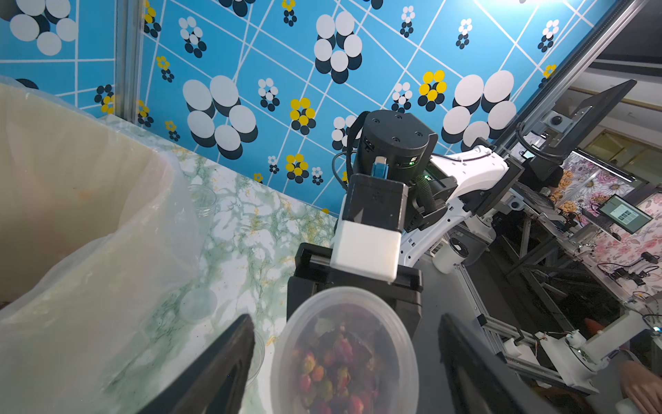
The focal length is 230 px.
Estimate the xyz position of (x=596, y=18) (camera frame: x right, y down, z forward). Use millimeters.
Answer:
(621, -402, 562)

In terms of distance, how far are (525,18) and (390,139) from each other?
2.182 feet

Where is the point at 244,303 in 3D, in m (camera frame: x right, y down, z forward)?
(-0.193, 0.201, 0.457)

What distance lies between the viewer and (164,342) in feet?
1.17

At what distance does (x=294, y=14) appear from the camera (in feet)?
1.87

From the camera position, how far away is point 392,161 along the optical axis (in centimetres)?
19.2

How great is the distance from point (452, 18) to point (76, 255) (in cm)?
75.8

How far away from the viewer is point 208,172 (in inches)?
26.29

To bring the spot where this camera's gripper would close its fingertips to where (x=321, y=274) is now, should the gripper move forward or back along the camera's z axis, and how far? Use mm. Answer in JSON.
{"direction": "forward", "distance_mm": 87}

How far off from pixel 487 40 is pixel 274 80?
567mm

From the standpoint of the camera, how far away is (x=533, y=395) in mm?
59

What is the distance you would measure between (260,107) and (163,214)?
544mm

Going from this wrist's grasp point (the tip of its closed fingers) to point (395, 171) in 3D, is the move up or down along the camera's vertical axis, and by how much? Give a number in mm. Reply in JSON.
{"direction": "up", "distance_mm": 69}

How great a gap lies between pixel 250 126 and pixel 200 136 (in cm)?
17.0

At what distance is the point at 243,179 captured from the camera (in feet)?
2.38

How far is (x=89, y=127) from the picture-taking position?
244 millimetres

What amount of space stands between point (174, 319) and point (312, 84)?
588mm

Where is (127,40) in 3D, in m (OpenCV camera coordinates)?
(-0.536, -0.358, 0.576)

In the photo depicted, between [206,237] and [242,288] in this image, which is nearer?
[242,288]

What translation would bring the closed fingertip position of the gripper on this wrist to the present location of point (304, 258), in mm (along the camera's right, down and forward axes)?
(-30, -2, 92)

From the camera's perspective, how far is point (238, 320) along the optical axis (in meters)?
0.09

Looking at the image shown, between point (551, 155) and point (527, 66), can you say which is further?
point (527, 66)

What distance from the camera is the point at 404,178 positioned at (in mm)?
202

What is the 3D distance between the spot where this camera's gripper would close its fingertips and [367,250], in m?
0.03

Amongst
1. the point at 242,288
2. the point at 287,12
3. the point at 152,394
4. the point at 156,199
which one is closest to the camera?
the point at 156,199

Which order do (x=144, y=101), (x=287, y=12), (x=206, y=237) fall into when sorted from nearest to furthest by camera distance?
(x=206, y=237) < (x=287, y=12) < (x=144, y=101)
